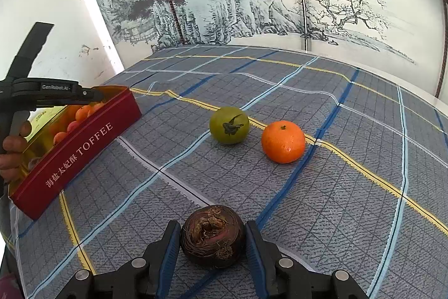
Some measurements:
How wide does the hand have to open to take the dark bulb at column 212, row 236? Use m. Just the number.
0.039

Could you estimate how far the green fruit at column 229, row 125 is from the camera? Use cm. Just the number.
16.6

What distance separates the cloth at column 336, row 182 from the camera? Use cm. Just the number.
13.5

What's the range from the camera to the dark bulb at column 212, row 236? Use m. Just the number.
0.107

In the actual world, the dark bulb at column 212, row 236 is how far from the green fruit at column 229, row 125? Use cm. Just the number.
9.9

